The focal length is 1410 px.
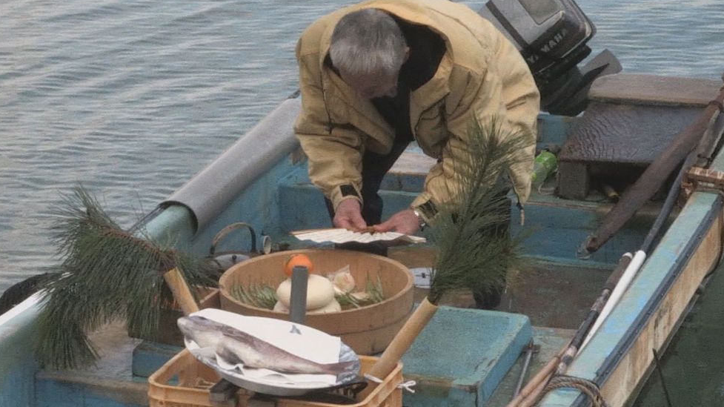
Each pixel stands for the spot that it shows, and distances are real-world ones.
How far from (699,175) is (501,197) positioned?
1.16 m

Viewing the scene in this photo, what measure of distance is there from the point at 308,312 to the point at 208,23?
25.4 ft

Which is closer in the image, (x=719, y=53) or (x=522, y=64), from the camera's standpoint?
(x=522, y=64)

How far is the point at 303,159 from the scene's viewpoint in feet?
19.5

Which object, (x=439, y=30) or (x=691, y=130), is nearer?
(x=439, y=30)

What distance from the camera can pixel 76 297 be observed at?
13.0 feet

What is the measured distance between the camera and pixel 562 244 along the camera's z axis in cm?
550

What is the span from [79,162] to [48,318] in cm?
460

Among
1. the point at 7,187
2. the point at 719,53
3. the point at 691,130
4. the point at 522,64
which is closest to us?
the point at 522,64

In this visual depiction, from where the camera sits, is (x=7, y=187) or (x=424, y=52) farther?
(x=7, y=187)

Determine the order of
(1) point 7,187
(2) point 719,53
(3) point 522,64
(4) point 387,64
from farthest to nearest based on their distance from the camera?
(2) point 719,53 → (1) point 7,187 → (3) point 522,64 → (4) point 387,64

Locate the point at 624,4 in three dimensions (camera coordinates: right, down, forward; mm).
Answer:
(2076, -1578, 11200)

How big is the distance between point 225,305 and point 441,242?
79 cm

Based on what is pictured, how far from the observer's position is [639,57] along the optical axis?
995 cm

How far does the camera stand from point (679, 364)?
5.56 m

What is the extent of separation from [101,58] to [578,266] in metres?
5.85

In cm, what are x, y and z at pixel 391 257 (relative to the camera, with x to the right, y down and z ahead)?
(11, 21, 546)

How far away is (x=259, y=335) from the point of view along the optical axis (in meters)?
3.16

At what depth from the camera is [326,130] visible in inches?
171

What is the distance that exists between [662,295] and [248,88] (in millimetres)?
5893

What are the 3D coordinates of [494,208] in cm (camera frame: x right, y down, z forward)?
(38, 2, 410)

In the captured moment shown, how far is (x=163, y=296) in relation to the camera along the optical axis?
403 centimetres

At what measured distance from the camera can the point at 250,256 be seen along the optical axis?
4.59m
